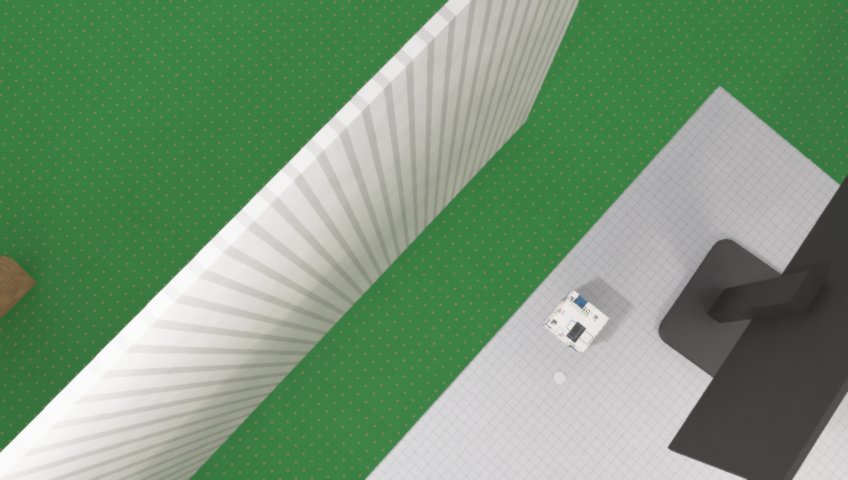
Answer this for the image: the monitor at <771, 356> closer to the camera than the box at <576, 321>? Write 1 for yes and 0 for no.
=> 1
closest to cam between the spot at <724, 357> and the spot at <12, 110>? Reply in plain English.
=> Out of the spot at <724, 357> and the spot at <12, 110>, closest to the camera is the spot at <724, 357>.
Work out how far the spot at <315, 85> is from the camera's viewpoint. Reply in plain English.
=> The spot at <315, 85> has a depth from the camera of 215.9 centimetres.
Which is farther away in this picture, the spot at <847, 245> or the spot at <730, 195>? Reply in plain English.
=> Of the two, the spot at <847, 245> and the spot at <730, 195>, the farther is the spot at <730, 195>.
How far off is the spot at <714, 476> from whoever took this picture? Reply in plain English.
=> The depth at the spot at <714, 476> is 115.9 centimetres.
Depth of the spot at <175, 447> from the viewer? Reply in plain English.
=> The estimated depth of the spot at <175, 447> from the camera is 144.8 centimetres.
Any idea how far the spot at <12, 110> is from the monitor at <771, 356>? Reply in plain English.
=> As the crow flies, the spot at <12, 110> to the monitor at <771, 356> is 219.5 centimetres.
